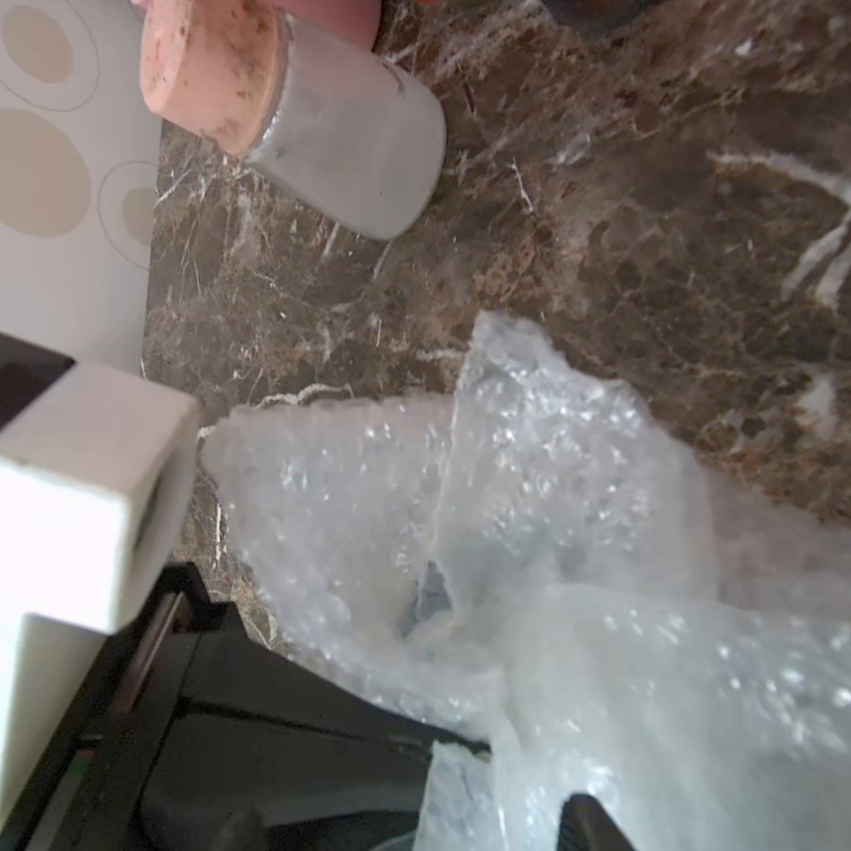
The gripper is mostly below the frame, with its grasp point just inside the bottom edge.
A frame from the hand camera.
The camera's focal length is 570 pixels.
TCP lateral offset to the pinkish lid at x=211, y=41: left 6.8 cm
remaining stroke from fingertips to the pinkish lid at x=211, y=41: 17.2 cm
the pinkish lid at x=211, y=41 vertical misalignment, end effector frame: up 13.2 cm
